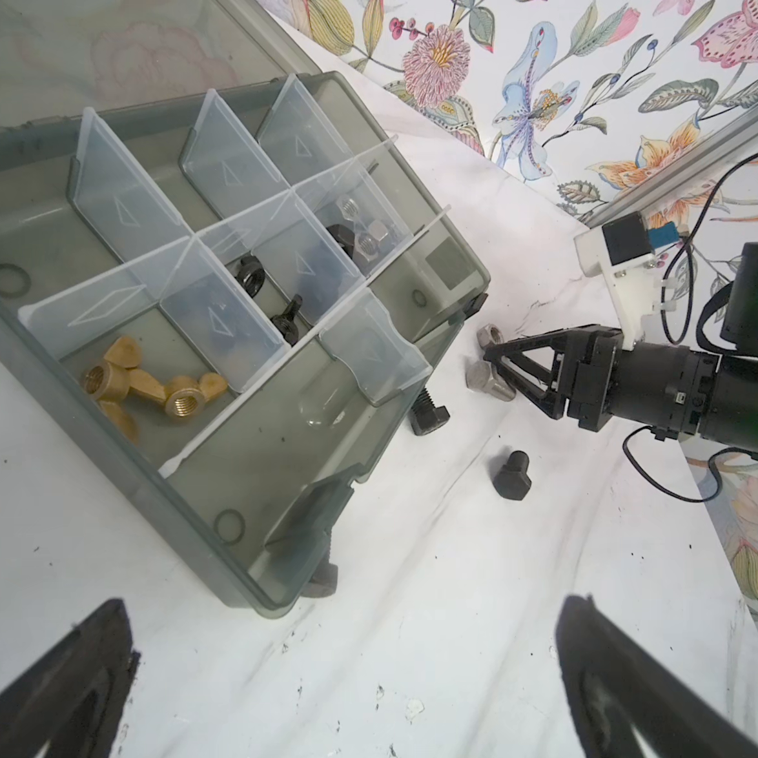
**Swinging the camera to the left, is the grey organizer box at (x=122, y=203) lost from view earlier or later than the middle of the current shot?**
later

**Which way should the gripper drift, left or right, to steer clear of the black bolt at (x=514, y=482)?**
left

